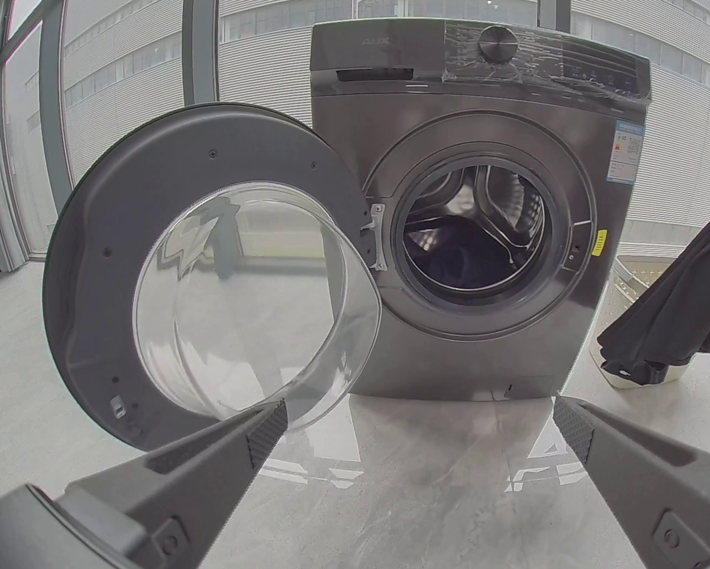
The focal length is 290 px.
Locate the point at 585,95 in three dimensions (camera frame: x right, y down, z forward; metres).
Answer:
(0.345, -0.294, 0.291)

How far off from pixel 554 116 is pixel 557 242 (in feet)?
0.744

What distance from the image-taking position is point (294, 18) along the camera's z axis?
2.982 ft

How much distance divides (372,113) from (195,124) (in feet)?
0.904

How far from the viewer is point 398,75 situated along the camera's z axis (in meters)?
0.359

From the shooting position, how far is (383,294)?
0.582 meters

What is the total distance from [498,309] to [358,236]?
12.82 inches

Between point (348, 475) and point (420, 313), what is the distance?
399 millimetres

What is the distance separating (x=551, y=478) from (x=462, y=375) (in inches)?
12.84

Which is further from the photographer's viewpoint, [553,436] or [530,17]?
[530,17]

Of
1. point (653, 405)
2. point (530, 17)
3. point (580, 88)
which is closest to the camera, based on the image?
point (580, 88)

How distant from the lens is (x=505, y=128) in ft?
1.197

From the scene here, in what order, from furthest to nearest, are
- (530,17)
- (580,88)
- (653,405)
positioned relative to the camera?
(530,17), (653,405), (580,88)

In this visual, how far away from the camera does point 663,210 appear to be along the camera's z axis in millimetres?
922

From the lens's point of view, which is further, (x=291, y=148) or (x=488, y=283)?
(x=488, y=283)

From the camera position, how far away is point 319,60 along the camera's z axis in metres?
0.368

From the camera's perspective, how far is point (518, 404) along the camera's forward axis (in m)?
0.662

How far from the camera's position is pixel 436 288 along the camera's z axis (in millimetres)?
602

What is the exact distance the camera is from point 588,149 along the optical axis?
334mm

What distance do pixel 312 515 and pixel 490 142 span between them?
781 millimetres

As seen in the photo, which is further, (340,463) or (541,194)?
(340,463)

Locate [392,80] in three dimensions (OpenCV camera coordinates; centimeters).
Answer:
(4.6, -30.7, 36.6)

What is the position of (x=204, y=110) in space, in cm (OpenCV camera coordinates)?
(-15.1, -16.0, 23.4)
